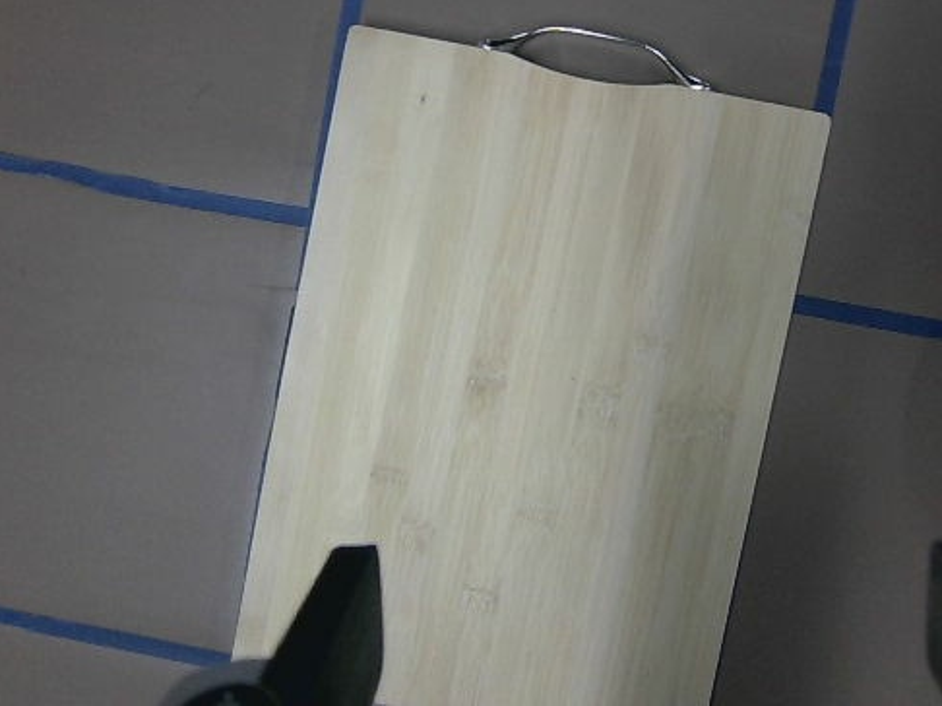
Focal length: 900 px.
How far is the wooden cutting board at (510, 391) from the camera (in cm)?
44.9
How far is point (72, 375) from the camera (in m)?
0.47
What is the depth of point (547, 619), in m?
0.45
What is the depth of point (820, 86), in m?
0.45
